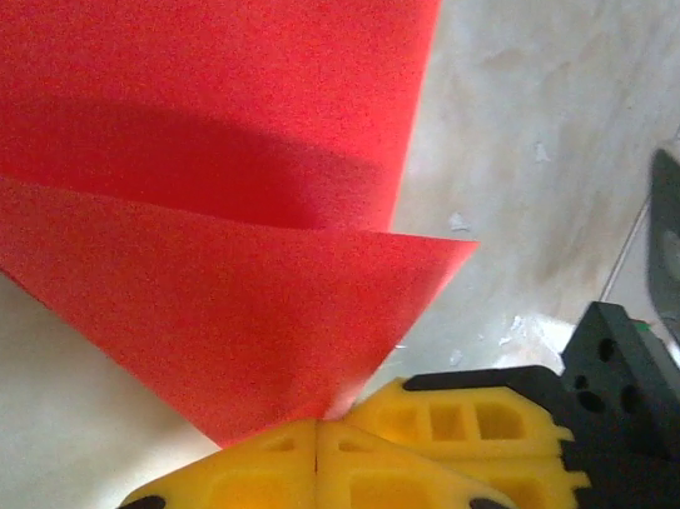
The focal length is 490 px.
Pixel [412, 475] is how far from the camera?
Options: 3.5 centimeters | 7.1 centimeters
7.1 centimeters
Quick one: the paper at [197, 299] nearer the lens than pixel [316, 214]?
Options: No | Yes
Yes
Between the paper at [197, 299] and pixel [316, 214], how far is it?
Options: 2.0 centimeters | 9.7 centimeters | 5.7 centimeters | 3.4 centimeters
3.4 centimeters
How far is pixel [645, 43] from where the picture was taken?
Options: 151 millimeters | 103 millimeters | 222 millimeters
222 millimeters
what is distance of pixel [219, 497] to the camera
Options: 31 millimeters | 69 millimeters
69 millimeters
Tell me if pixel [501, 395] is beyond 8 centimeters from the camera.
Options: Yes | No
Yes
